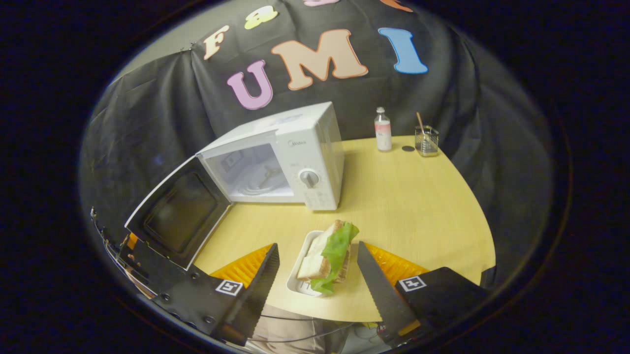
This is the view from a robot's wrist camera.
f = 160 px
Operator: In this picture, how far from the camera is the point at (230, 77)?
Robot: Estimated at 58.6 cm.
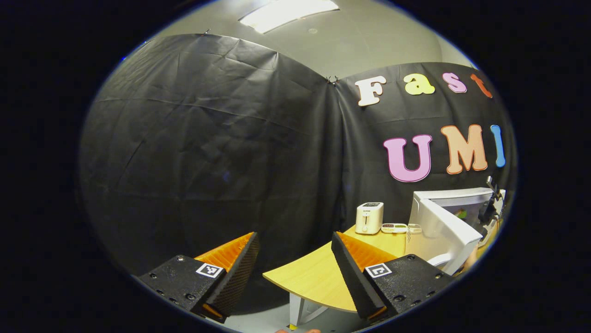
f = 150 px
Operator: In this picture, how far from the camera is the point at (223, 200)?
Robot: Estimated at 42.4 cm.
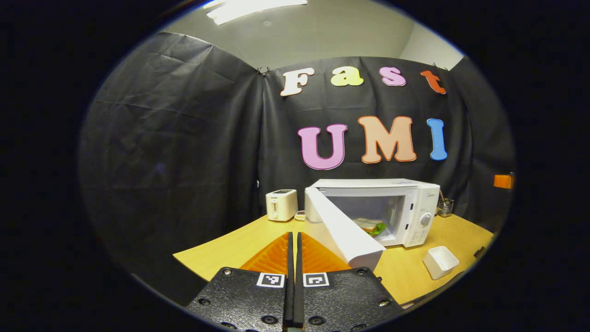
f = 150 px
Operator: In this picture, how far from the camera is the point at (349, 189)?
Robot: Estimated at 37.7 cm.
